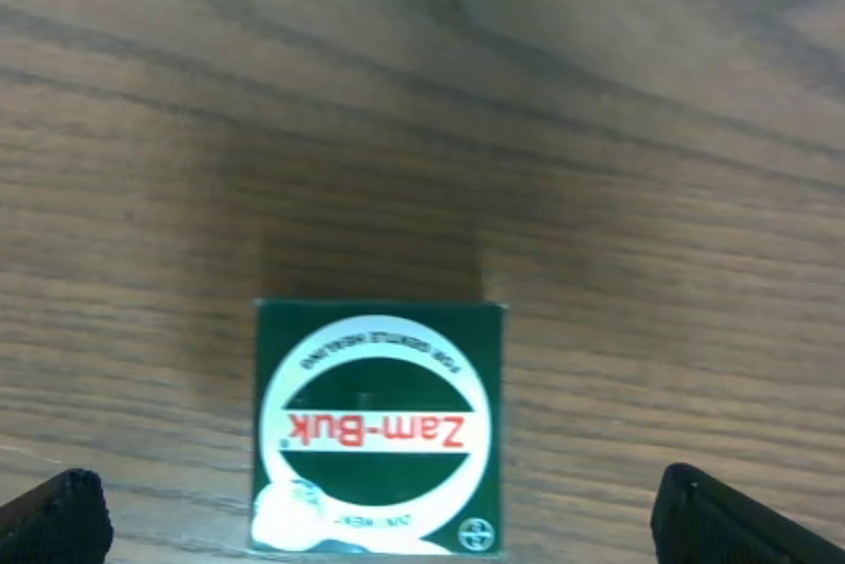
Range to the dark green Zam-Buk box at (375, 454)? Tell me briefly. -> About 147 millimeters from the camera.
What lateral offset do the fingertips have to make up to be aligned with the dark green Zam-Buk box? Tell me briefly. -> Maybe 3 millimeters to the right.
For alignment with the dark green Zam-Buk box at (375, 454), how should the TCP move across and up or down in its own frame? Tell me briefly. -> Shift 3 millimeters to the right and 29 millimeters down.
